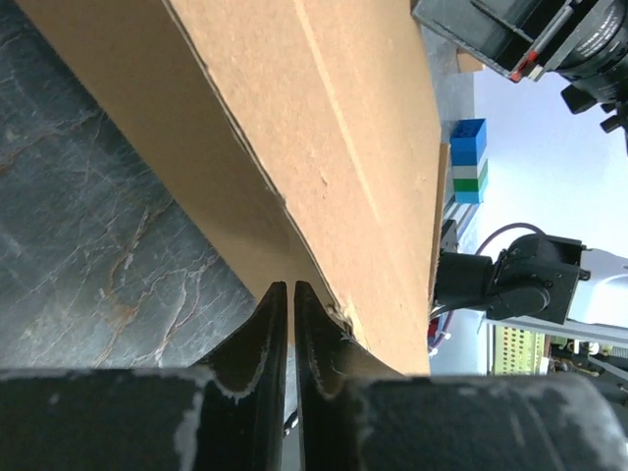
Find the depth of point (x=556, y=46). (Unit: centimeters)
Approximately 26.7 cm.
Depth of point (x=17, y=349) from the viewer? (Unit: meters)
Approximately 0.135 m.
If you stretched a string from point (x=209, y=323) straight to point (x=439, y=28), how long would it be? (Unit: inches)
They're about 8.6 in apart.
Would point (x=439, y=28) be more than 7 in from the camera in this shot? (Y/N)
Y
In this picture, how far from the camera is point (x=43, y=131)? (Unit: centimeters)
It's 13.7 cm away.
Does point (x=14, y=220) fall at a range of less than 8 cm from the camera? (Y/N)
N
